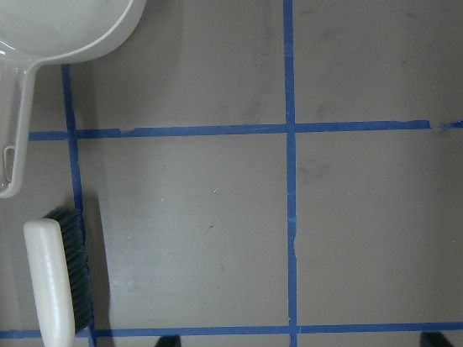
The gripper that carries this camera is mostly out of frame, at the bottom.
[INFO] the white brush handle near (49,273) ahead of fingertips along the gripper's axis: 23 centimetres
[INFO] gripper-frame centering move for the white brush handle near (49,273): 24 centimetres left; 4 centimetres down
